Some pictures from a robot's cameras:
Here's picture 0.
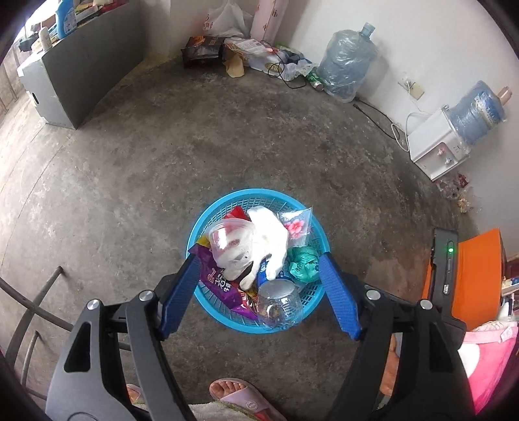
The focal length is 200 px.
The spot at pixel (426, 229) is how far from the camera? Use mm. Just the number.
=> 771
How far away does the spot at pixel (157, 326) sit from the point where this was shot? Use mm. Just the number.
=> 60
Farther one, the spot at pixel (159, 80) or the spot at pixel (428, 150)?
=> spot at pixel (428, 150)
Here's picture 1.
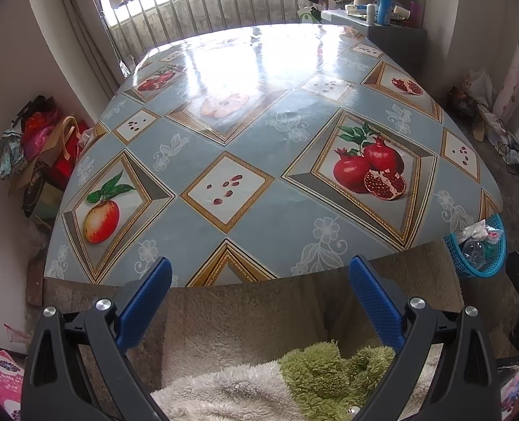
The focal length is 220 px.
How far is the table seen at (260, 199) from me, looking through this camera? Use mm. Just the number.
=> 198
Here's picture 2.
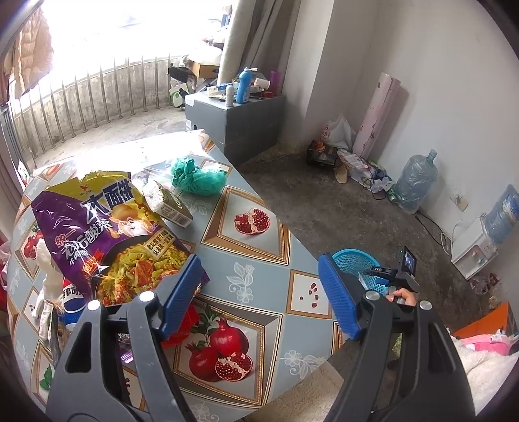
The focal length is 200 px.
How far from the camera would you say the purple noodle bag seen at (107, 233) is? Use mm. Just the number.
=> 168
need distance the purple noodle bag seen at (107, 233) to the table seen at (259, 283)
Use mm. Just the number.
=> 205
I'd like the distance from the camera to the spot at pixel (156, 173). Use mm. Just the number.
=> 379
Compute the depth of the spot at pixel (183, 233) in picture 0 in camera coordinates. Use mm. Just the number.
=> 509
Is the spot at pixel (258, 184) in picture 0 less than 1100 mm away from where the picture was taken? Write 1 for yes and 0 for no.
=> 1
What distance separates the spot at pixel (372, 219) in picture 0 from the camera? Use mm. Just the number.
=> 684
